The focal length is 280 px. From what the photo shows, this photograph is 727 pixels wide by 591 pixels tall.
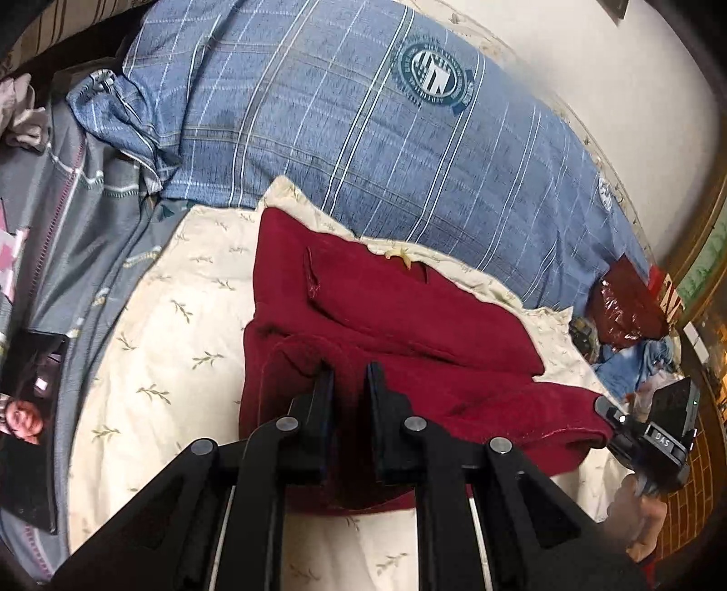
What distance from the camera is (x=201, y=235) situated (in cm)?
28.2

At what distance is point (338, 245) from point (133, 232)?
24.8cm

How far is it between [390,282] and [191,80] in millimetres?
395

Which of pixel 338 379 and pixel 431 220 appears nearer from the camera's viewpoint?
pixel 338 379

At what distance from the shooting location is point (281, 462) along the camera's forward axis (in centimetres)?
6.3

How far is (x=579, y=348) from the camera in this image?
0.538 meters

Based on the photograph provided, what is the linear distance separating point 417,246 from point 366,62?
310 mm

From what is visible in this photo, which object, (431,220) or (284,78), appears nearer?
(284,78)

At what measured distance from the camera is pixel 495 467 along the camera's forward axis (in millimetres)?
58

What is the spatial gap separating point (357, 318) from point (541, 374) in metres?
0.282

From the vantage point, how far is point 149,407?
0.139 metres

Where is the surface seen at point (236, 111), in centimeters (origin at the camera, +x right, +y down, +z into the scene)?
(-15.9, -25.8, 30.2)

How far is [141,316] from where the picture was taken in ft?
0.601

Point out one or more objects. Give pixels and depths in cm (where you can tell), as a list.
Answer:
- blue plaid quilt (364, 127): 35.1 cm
- cream leaf-print sheet (182, 318): 19.3 cm
- red bag (632, 309)
- dark red garment (391, 318): 26.2 cm
- grey patterned blanket (68, 255)
- dark photo card (32, 409)

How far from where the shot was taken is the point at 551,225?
45.6 cm

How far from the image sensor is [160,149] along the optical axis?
283 mm

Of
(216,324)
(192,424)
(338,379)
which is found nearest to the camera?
(338,379)

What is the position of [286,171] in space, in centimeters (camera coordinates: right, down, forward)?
(-9.0, -17.5, 35.6)
